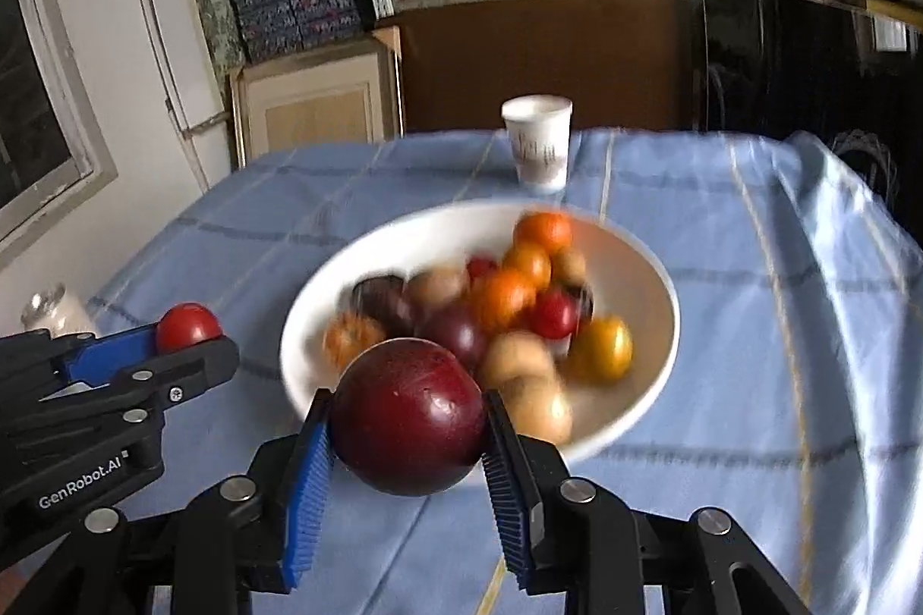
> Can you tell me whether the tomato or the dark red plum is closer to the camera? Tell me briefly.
Going with the dark red plum.
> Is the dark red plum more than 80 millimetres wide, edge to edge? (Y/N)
N
